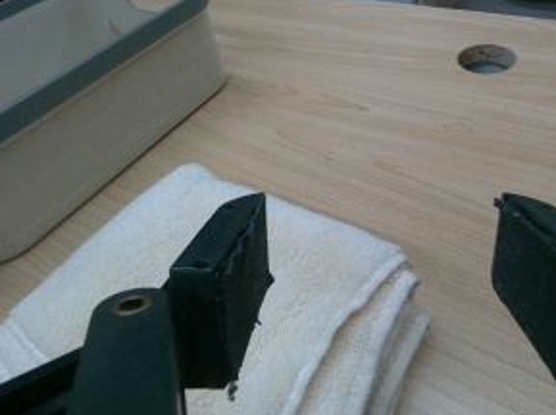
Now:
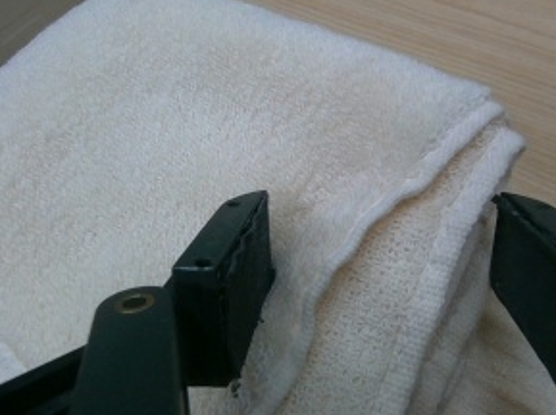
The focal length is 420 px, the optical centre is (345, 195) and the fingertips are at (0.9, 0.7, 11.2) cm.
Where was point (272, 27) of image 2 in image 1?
[273, 210]
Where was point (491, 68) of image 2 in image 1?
[416, 217]
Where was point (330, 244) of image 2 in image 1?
[314, 342]
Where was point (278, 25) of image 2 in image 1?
[277, 209]
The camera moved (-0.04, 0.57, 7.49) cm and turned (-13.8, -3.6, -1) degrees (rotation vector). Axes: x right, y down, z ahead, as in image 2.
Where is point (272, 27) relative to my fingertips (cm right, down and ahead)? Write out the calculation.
Match in image 1: (273, 210)
Lens distortion: small
With the camera's turn undone = (273, 210) rotated by (13.8, 3.6, 1) degrees = (299, 107)
Disparity in y = 107 - 27 = 80 px
Pixels from centre = 107 - 195 = -88 px
Depth = (focal length × move down - pixels from centre × move ahead) / disparity = (420 × 0.57 - (-88) × 7.49) / 80 = (239.4 - (-659.12)) / 80 = 898.52 / 80 = 11.2 cm
Right of the camera = (x - centre x) × depth / focal length = (272 - 345) × 11.2 / 420 = -1.9 cm
Down from the camera = (y - centre y) × depth / focal length = (27 - 195) × 11.2 / 420 = -4.5 cm
Offset = (right, down, depth) - fingertips = (-1.9, -4.5, 11.2) - (0.9, 0.7, 11.2) = (-2.8, -5.2, 0.0) cm
Between the fingers? no
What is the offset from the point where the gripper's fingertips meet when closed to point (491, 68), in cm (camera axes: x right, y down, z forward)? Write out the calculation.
Match in image 1: (416, 217)
Lens distortion: small
With the camera's turn undone = (416, 217) rotated by (13.8, 3.6, 1) degrees = (445, 116)
Disparity in y = 116 - 68 = 48 px
Pixels from centre = 116 - 195 = -79 px
Depth = (focal length × move down - pixels from centre × move ahead) / disparity = (420 × 0.57 - (-79) × 7.49) / 48 = (239.4 - (-591.71)) / 48 = 831.11 / 48 = 17.3 cm
Right of the camera = (x - centre x) × depth / focal length = (491 - 345) × 17.3 / 420 = 6.0 cm
Down from the camera = (y - centre y) × depth / focal length = (68 - 195) × 17.3 / 420 = -5.2 cm
Offset = (right, down, depth) - fingertips = (6.0, -5.2, 17.3) - (0.9, 0.7, 11.2) = (5.1, -5.9, 6.1) cm
Between the fingers? no
